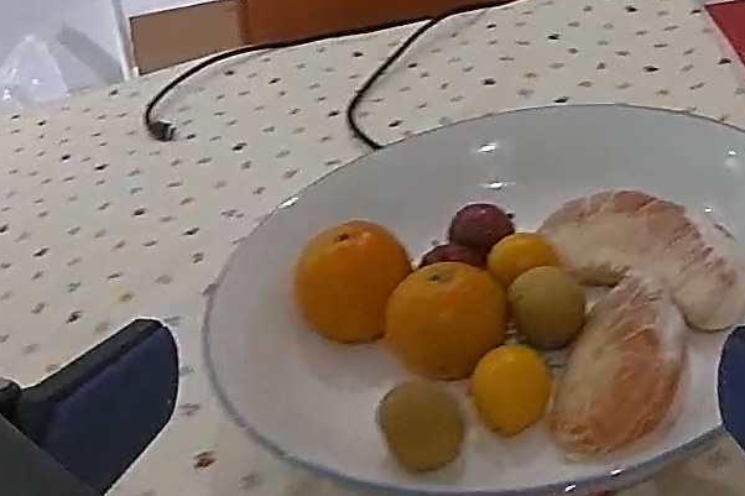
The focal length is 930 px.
the white plate near column 296, row 391 distance from the dark red fruit near column 482, row 224 (inches)	3.6
the white plate near column 296, row 391 observed depth (inches)	11.0
camera-to-dark red fruit near column 482, row 224 distance (inches)	12.9
the small round yellow-green fruit near column 420, row 419 real width (inches)	0.9
the small round yellow-green fruit near column 420, row 419 camera distance (inches)	9.8
